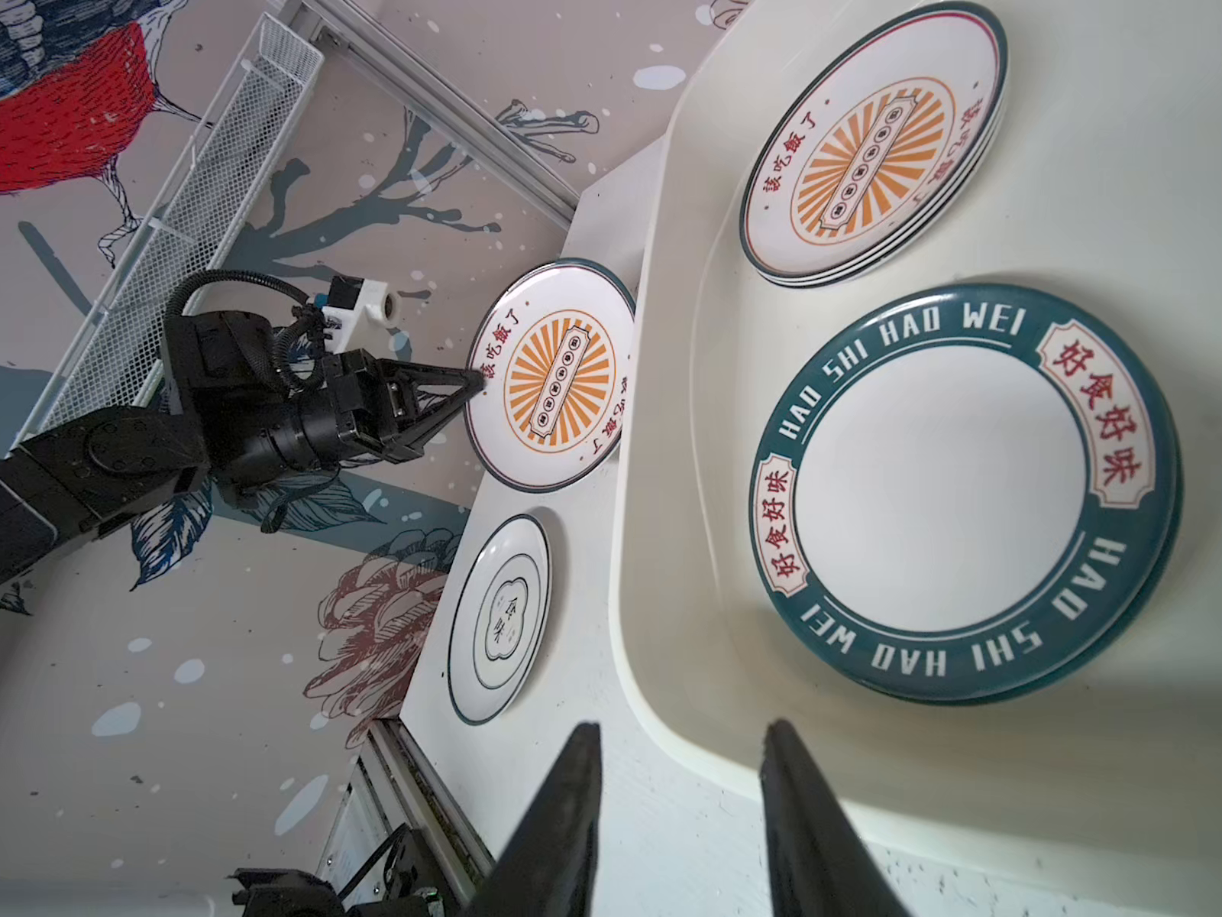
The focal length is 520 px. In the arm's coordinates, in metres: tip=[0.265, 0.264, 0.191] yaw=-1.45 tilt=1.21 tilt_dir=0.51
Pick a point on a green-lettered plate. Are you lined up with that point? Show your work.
Green-lettered plate: pixel (959, 491)
Going straight down, the gripper lands at: (927, 768)
Error right in the picture ≈ 0.021 m
Error up in the picture ≈ 0.102 m
Picture right, in the arm's axes = (cos(yaw), sin(yaw)) = (cos(-1.45), sin(-1.45)) = (0.121, -0.993)
Picture up, in the arm's axes = (-sin(yaw), cos(yaw)) = (0.993, 0.121)
Move = error right * picture right + error up * picture up = 0.021 * (0.121, -0.993) + 0.102 * (0.993, 0.121) = (0.104, -0.009) m
Goal = tip + move = (0.265, 0.264) + (0.104, -0.009) = (0.369, 0.255) m
Distance to move = sqrt(0.104^2 + (-0.009)^2) = 0.104 m
Lined up (within 0.02 m)? 0.104 >= 0.02, so no
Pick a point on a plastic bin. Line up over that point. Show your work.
Plastic bin: pixel (665, 556)
Going straight down, the gripper lands at: (927, 768)
Error right in the picture ≈ -0.115 m
Error up in the picture ≈ 0.099 m
Picture right, in the arm's axes = (cos(yaw), sin(yaw)) = (cos(-1.45), sin(-1.45)) = (0.121, -0.993)
Picture up, in the arm's axes = (-sin(yaw), cos(yaw)) = (0.993, 0.121)
Move = error right * picture right + error up * picture up = -0.115 * (0.121, -0.993) + 0.099 * (0.993, 0.121) = (0.084, 0.126) m
Goal = tip + move = (0.265, 0.264) + (0.084, 0.126) = (0.349, 0.390) m
Distance to move = sqrt(0.084^2 + 0.126^2) = 0.151 m
Lined up already (within 0.02 m)? 0.151 >= 0.02, so no
